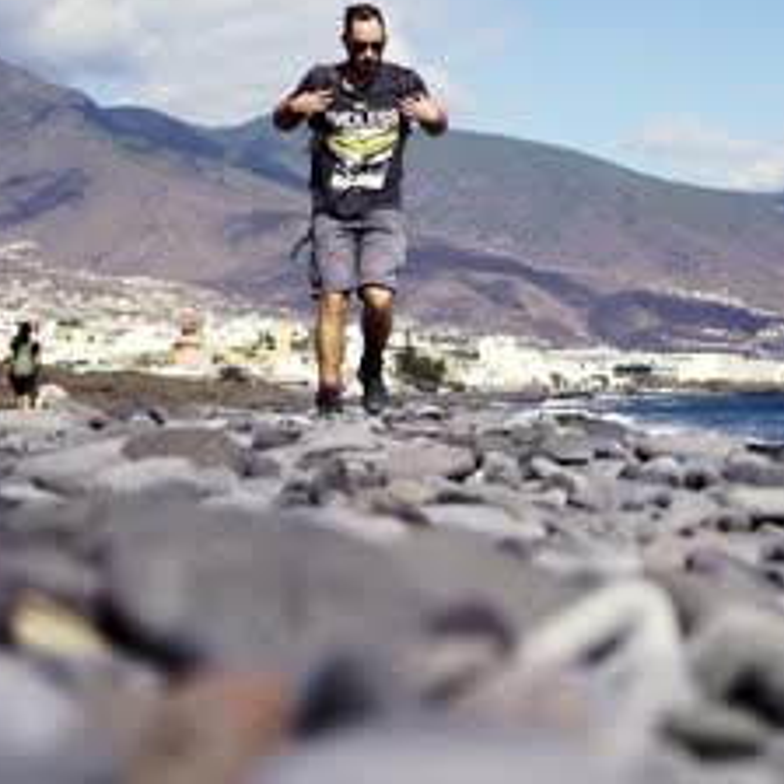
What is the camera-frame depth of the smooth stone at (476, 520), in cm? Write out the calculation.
Edges: (422, 508), (546, 537)
Actual span parallel to the image plane ~ 39.2 cm
Apparent span = sqrt((546 - 422)**2 + (537 - 508)**2) = 127 px
Focal length ~ 1710 px
Depth = focal length * actual span / apparent span = 1710 * 39.2 / 127 = 527.8 cm
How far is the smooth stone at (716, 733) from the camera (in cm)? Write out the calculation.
Edges: (665, 720), (767, 741)
Actual span parallel to the image plane ~ 17.6 cm
Apparent span = sqrt((767 - 665)**2 + (741 - 720)**2) = 104 px
Depth = focal length * actual span / apparent span = 1710 * 17.6 / 104 = 289.4 cm
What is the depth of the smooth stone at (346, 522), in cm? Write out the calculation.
Edges: (296, 511), (408, 533)
Actual span parallel to the image plane ~ 30.4 cm
Apparent span = sqrt((408 - 296)**2 + (533 - 511)**2) = 114 px
Depth = focal length * actual span / apparent span = 1710 * 30.4 / 114 = 456.0 cm
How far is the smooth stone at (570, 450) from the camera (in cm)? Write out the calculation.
Edges: (539, 448), (594, 452)
Actual span parallel to the image plane ~ 26.3 cm
Apparent span = sqrt((594 - 539)**2 + (452 - 448)**2) = 55 px
Depth = focal length * actual span / apparent span = 1710 * 26.3 / 55 = 817.7 cm
